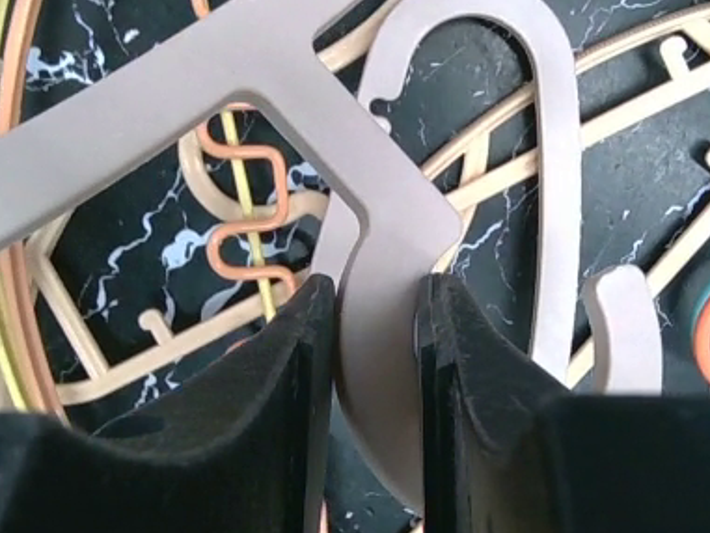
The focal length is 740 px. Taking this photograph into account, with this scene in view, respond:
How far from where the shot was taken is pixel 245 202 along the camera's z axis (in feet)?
0.988

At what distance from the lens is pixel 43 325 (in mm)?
342

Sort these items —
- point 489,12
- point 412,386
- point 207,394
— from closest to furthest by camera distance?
point 207,394
point 412,386
point 489,12

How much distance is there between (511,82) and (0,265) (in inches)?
8.57

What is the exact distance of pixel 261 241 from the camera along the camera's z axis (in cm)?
32.0

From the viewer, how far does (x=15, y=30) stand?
0.275 metres

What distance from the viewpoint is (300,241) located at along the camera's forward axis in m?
0.319

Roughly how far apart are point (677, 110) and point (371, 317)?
0.683 ft

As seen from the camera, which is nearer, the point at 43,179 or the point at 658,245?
the point at 43,179

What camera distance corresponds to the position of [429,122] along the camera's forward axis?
0.300 m

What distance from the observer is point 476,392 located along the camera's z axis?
85 millimetres

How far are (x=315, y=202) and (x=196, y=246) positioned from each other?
0.191 ft

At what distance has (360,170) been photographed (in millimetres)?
143

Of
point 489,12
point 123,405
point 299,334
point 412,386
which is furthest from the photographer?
point 123,405

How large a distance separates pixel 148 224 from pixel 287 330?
23.3 cm

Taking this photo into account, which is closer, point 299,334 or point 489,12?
point 299,334

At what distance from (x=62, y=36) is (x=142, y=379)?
0.153 meters

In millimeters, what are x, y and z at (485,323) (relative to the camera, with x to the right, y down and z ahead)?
(20, 9, 113)

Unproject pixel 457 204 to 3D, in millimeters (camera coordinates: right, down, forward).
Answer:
(42, -25, 293)

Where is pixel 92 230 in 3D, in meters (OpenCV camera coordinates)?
(-0.114, -0.016, 0.329)

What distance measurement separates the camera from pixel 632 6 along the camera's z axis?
0.916ft

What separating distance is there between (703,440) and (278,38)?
0.415ft

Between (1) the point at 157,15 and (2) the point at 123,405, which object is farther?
(2) the point at 123,405
